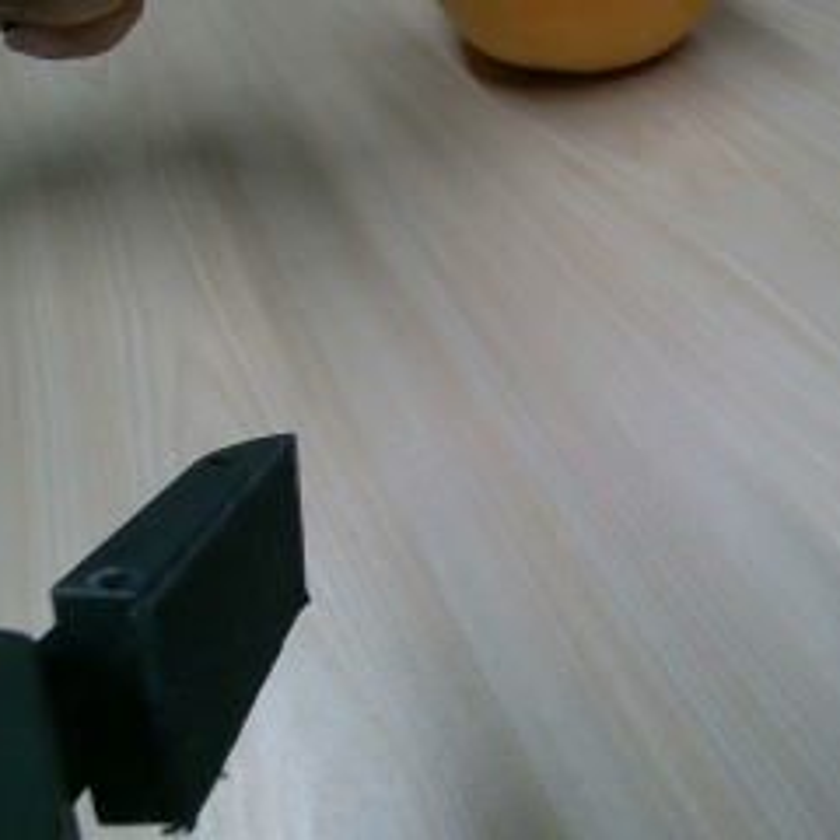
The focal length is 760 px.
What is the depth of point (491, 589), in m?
0.167
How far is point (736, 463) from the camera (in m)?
0.182
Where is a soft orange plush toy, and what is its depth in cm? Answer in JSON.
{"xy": [579, 36], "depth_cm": 28.6}
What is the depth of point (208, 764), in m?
0.073
